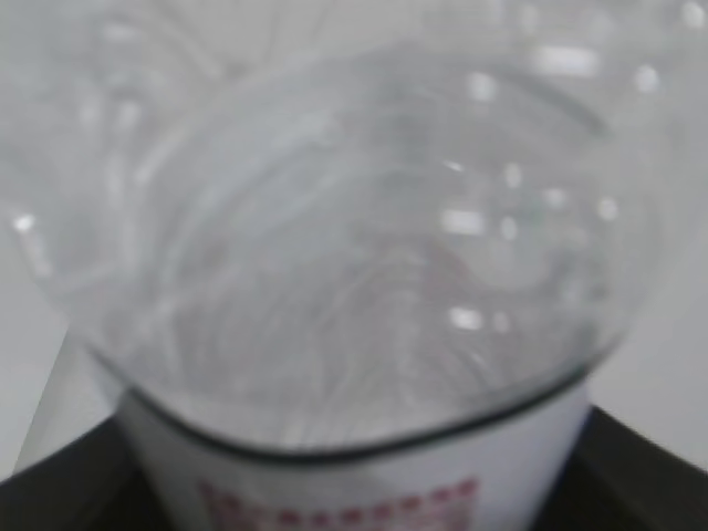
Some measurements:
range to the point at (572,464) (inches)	2.9
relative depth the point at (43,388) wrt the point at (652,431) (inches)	4.1
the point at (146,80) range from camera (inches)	11.9
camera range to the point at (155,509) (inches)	2.9
